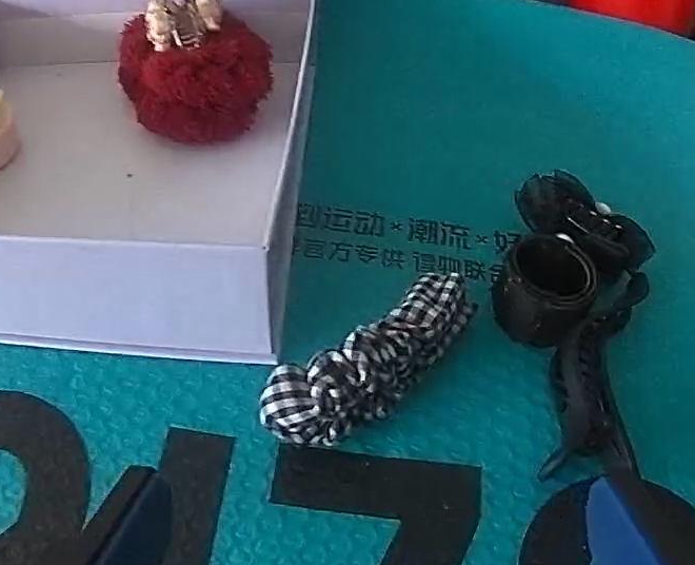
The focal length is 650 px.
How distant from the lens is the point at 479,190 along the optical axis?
329 mm

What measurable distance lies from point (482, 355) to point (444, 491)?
0.063 meters

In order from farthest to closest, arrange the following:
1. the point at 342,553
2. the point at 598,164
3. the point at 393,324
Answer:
the point at 598,164
the point at 393,324
the point at 342,553

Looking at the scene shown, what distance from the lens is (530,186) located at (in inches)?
11.78

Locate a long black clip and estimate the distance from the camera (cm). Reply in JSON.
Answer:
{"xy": [589, 398], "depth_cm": 22.4}

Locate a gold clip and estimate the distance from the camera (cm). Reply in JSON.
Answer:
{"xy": [183, 20], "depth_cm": 31.3}

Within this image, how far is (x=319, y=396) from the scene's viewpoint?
0.685 feet

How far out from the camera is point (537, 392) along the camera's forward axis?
249 millimetres

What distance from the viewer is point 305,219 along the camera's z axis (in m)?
0.307

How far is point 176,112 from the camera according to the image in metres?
0.317

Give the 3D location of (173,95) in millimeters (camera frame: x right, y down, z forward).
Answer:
(-87, -93, 309)

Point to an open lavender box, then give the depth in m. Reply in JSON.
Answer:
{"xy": [43, 244], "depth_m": 0.210}

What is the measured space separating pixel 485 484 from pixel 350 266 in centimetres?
11.4

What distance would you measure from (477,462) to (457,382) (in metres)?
0.035

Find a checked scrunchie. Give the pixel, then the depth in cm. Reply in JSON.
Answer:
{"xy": [366, 367], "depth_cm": 21.6}

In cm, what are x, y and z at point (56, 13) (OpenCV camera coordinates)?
(-18.9, -17.3, 36.9)

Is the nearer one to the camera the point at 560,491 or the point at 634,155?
the point at 560,491

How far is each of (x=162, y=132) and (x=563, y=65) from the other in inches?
10.39

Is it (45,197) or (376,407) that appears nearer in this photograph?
(376,407)

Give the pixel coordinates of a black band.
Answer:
(545, 286)

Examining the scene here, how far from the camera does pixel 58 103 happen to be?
36.4 centimetres

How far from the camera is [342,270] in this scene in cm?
28.7
